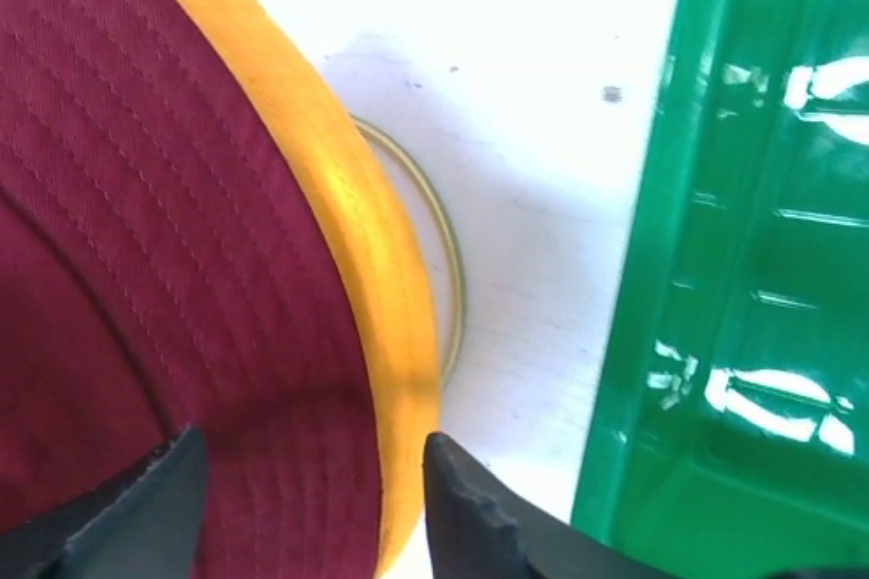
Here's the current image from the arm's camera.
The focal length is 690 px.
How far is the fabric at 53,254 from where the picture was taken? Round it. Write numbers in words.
Fourteen centimetres.

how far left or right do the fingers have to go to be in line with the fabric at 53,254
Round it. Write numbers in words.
Left five centimetres.

